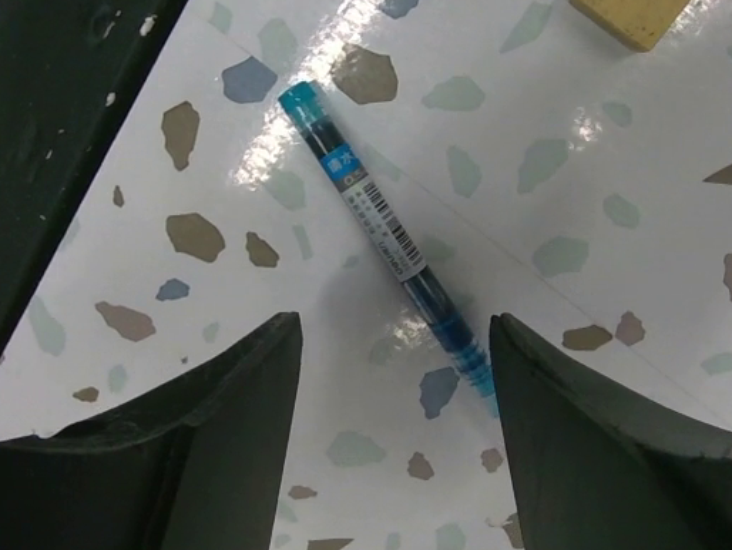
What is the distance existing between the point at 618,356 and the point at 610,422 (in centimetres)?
9.7

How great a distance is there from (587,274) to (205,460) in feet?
0.381

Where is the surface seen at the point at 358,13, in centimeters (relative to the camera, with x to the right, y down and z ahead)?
(-0.2, -6.8, 14.3)

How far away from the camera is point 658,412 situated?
79 mm

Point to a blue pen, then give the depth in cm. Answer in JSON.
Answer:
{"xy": [383, 240], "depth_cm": 15.6}

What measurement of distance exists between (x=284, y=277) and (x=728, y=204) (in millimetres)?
126

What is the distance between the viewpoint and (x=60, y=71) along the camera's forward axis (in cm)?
16.0

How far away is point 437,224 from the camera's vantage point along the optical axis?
0.158 m

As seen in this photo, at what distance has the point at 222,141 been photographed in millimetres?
161

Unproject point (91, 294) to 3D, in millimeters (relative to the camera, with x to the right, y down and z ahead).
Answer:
(-89, 6, 187)

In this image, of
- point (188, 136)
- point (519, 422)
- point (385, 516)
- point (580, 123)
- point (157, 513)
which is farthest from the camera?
point (385, 516)

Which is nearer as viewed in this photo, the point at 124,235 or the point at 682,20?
the point at 682,20

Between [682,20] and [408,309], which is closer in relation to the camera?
[682,20]

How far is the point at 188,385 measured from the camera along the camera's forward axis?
9.6 cm

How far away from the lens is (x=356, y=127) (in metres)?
0.153

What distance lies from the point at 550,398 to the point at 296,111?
9.8cm

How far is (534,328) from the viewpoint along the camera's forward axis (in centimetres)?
16.3

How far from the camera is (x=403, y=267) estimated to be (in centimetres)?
15.7
